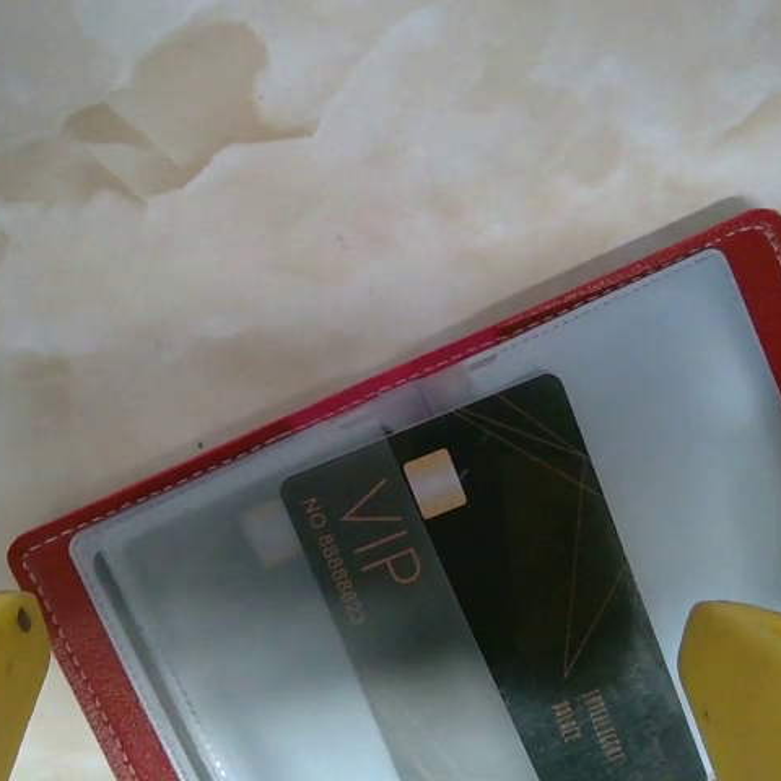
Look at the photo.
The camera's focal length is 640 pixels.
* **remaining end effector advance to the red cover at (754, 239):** 52 mm.
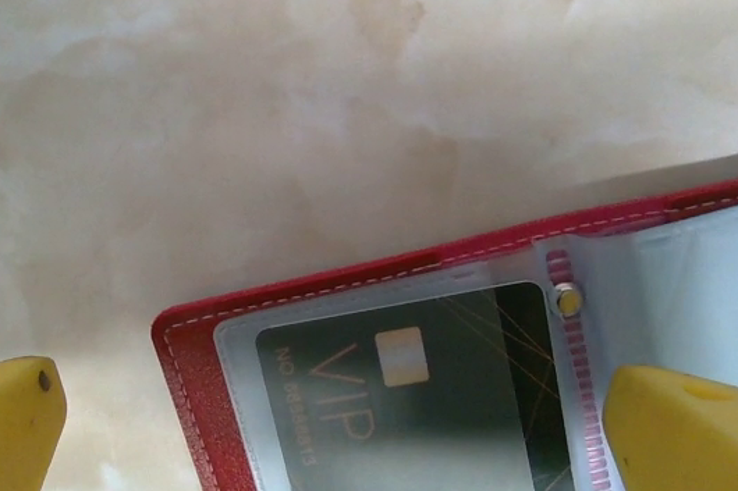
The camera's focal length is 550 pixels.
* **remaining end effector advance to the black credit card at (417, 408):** 9 mm.
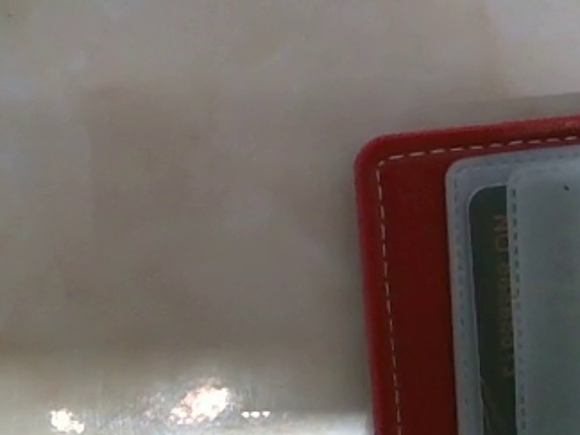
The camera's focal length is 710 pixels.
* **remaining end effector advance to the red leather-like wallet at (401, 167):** 24 mm.
